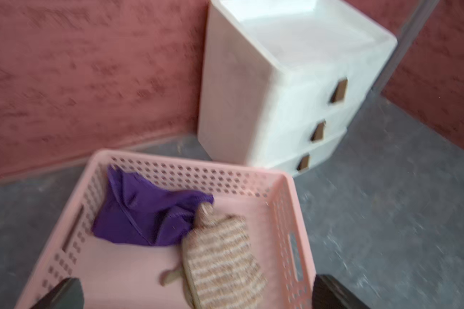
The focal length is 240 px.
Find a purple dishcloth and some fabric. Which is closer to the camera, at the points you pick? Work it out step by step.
Purple dishcloth: pixel (145, 215), depth ≈ 39.5 cm
Fabric: pixel (224, 278), depth ≈ 33.1 cm
Depths: 33.1 < 39.5
Answer: fabric
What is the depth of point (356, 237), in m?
0.429
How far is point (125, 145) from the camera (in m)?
0.543
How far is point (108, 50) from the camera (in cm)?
41.3
